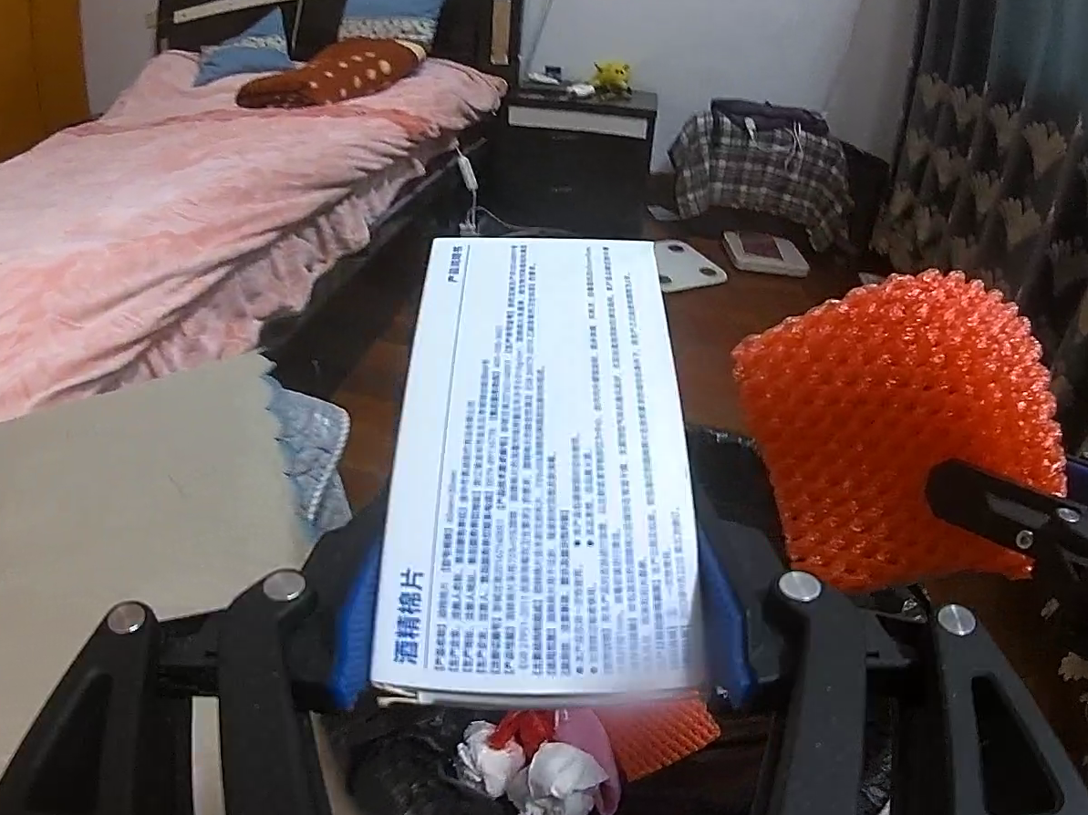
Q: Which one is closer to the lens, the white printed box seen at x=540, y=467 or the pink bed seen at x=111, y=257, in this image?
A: white printed box
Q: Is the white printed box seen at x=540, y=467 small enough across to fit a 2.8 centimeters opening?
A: no
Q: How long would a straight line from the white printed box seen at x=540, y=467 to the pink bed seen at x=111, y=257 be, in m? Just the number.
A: 0.809
